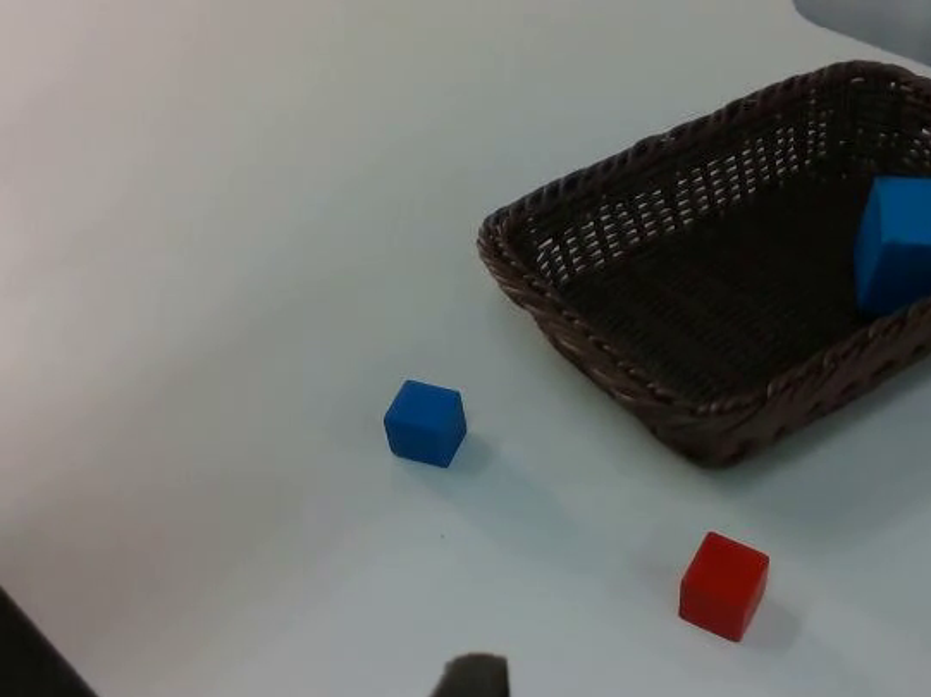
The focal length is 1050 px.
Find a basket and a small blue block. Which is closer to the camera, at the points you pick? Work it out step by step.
Basket: pixel (682, 265), depth ≈ 58.8 cm
Small blue block: pixel (425, 422), depth ≈ 49.4 cm
Comparison: 49.4 < 58.8
Closer to the camera: small blue block
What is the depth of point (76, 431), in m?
0.535
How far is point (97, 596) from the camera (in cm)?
46.7
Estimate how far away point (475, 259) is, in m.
0.620
